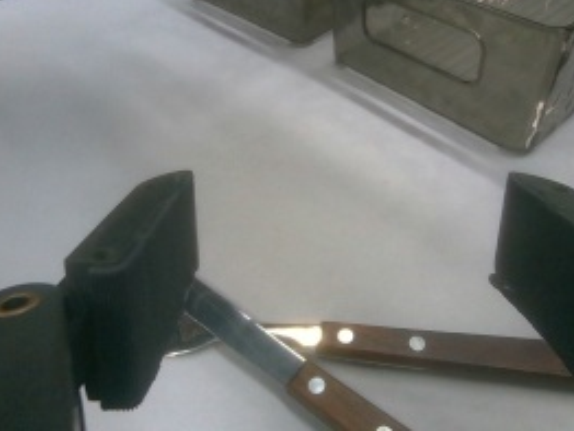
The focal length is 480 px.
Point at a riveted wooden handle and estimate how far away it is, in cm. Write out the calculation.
Location: (419, 348)
Endpoints: (443, 368), (446, 333)
Size in the image = sqrt((446 - 443)**2 + (368 - 333)**2) = 35 px
Physical size ~ 1.2 cm
Depth = focal length * physical size / size in the image = 480 * 1.2 / 35 = 16.5 cm
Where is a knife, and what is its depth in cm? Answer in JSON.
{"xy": [323, 392], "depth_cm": 16.6}
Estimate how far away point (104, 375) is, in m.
0.066
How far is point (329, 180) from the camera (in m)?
0.257
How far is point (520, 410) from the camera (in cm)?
16.8
